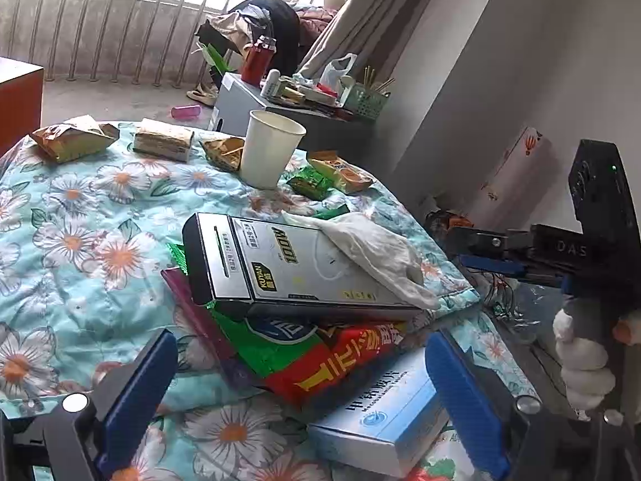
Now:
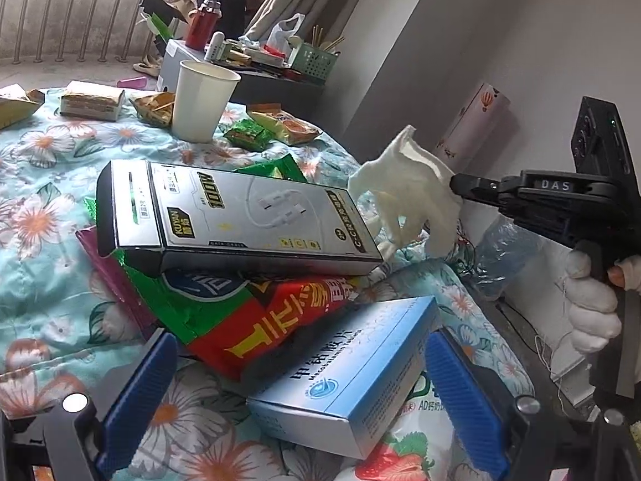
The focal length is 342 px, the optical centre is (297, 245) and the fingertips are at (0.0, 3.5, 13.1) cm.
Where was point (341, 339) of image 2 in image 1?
[389, 378]
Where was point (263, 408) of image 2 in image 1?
[321, 433]
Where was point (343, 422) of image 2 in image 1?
[390, 446]
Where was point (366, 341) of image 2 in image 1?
[411, 381]
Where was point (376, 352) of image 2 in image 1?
[419, 391]
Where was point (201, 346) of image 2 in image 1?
[275, 380]
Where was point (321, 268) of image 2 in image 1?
[374, 316]
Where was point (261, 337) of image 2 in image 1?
[325, 374]
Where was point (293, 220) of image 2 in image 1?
[353, 274]
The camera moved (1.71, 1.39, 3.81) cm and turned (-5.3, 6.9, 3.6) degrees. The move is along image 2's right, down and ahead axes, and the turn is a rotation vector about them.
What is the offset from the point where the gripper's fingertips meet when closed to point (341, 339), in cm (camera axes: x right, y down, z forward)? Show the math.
In image 1: (389, 378)
Lens distortion: too large to triangulate
Depth by eye ≈ 21.8 cm
Right of the camera ≈ 2.9 cm
Down from the camera ≈ 6.2 cm
Offset = (right, down, depth) - fingertips = (2.9, 6.2, 21.8) - (0.0, 3.5, 13.1) = (2.9, 2.7, 8.7) cm
If I closed now, would that point be between the fingertips? no
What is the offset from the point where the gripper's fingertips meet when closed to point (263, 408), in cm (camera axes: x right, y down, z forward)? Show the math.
In image 1: (321, 433)
Lens distortion: too large to triangulate
Depth by eye ≈ 17.1 cm
Right of the camera ≈ -1.9 cm
Down from the camera ≈ 8.9 cm
Offset = (right, down, depth) - fingertips = (-1.9, 8.9, 17.1) - (0.0, 3.5, 13.1) = (-1.9, 5.4, 4.0) cm
If I closed now, would that point be between the fingertips? no
